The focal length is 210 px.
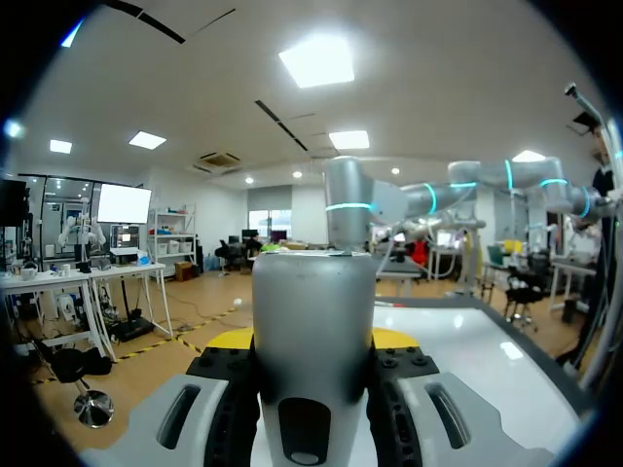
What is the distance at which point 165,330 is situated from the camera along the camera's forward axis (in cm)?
151.2

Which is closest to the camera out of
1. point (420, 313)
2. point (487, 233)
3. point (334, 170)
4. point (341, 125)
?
point (334, 170)

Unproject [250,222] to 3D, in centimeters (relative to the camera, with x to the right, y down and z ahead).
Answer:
(-186.9, -52.9, 565.0)

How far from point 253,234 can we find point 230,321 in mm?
3603

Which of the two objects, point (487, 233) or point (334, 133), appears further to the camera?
point (487, 233)

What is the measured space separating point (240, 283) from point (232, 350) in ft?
14.070

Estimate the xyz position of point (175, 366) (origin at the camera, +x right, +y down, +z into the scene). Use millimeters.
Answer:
(-1098, 980, 1104)

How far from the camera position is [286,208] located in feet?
17.751

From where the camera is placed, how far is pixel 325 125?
271.9cm

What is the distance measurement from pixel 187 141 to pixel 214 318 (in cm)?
289.1

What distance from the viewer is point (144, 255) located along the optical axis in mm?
1377

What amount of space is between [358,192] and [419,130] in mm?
3033

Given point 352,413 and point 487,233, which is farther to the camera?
point 487,233

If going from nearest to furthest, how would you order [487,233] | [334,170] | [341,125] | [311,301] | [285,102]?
[311,301]
[334,170]
[285,102]
[341,125]
[487,233]

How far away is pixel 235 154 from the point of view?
11.707ft

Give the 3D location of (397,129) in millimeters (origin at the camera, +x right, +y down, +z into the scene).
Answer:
(1234, -1690, 2637)

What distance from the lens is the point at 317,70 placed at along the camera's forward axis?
1449 millimetres

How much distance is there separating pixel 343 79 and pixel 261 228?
454.1cm

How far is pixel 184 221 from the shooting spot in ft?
14.174

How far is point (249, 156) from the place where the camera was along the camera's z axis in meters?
3.772

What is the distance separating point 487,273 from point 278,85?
347.9cm

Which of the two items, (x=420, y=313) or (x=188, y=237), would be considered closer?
(x=420, y=313)

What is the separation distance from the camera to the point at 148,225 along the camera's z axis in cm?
338.0
